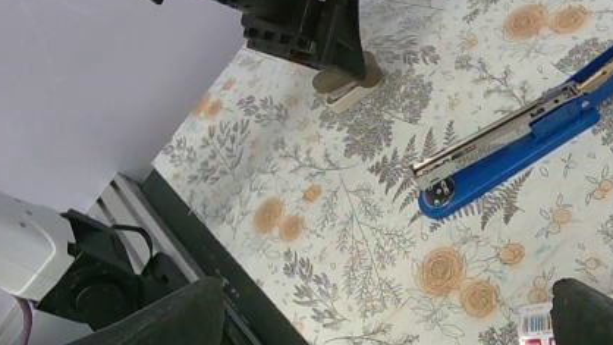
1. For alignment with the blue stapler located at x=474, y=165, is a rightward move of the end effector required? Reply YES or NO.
YES
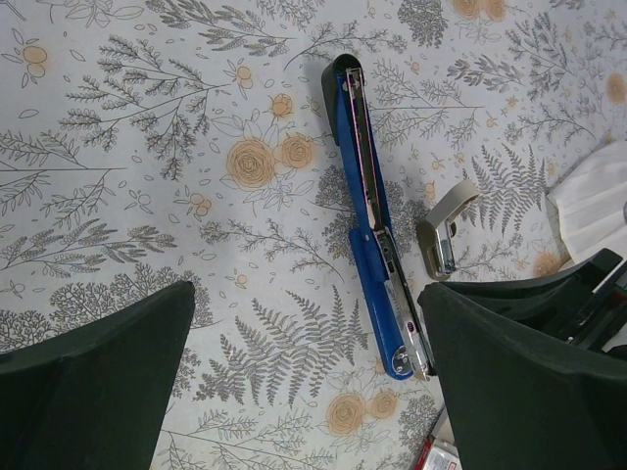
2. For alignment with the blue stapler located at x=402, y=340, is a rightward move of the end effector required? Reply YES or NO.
YES
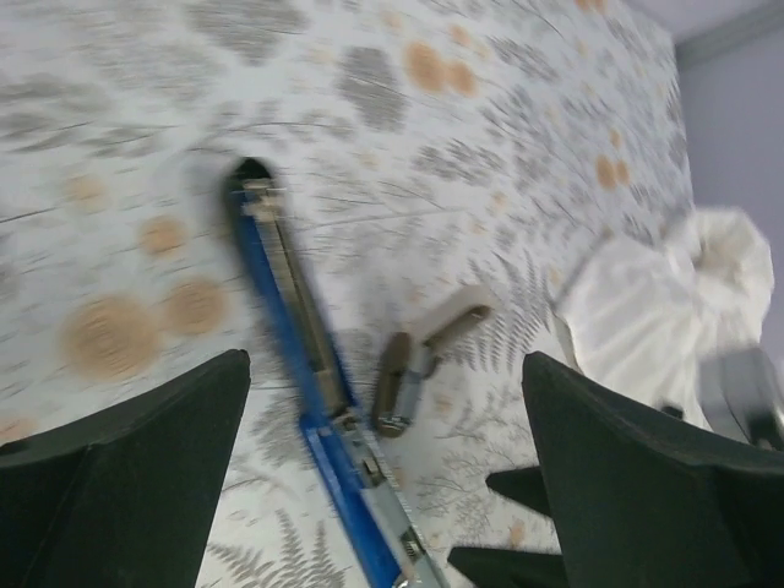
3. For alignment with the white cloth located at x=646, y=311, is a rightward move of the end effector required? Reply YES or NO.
YES
